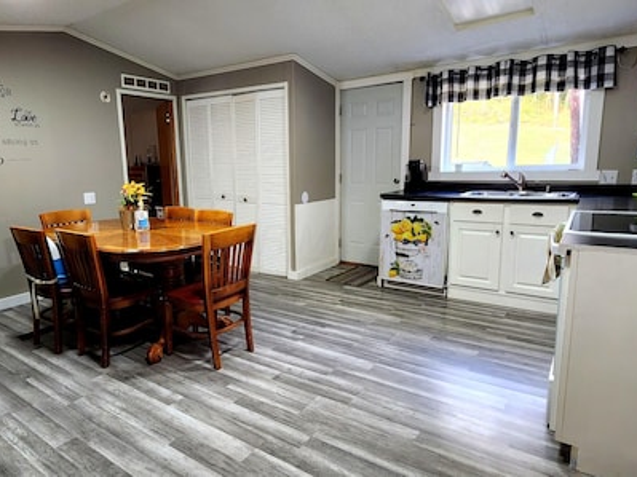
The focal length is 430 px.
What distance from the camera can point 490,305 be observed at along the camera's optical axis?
3685mm

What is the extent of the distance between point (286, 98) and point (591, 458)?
345 centimetres

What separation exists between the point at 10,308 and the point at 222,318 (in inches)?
80.3

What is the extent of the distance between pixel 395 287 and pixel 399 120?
1.71 meters

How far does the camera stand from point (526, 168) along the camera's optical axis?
160 inches

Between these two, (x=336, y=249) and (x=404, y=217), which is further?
(x=336, y=249)

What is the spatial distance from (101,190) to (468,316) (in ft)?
11.5

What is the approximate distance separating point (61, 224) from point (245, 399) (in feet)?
7.05

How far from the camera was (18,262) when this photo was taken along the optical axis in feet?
11.6

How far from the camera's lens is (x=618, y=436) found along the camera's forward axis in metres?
1.72

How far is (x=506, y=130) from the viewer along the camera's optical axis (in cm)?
413

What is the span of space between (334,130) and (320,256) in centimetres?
140

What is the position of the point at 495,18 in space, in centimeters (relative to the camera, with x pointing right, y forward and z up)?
(124, 321, 156)

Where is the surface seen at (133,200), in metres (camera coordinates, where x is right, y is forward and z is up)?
(-1.34, 2.99, 0.28)

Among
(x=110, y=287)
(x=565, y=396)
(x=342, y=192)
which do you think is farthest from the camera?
(x=342, y=192)

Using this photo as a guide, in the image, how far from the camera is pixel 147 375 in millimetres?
2404

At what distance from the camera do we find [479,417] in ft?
6.95

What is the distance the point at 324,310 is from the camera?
11.6 feet

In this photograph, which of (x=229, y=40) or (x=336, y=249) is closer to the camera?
(x=229, y=40)

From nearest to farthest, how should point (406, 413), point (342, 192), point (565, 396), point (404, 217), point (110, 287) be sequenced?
point (565, 396) → point (406, 413) → point (110, 287) → point (404, 217) → point (342, 192)

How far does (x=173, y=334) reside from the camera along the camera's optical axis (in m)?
2.79

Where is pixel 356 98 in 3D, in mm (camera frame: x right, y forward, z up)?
(393, 4731, 1515)
